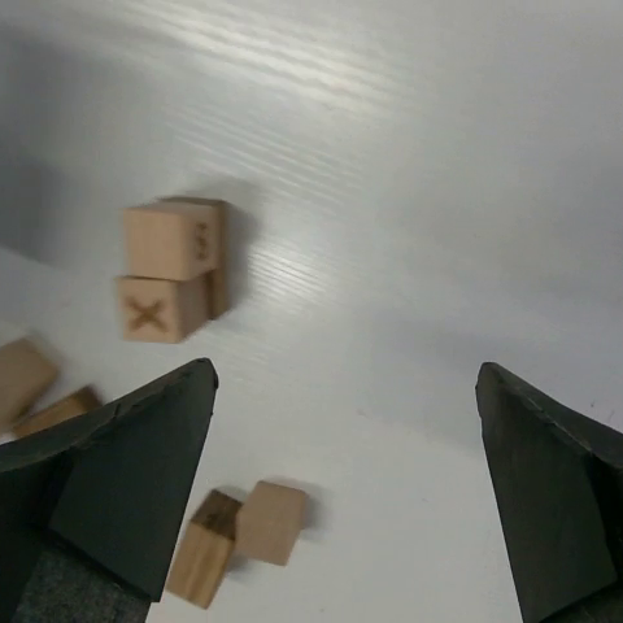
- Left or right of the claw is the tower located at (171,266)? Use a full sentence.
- To line up with the tower located at (171,266), the gripper must shift left.
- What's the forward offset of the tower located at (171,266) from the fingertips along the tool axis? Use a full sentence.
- Depth-wise, along the approach, the tower located at (171,266) lies in front of the fingers by 71 mm.
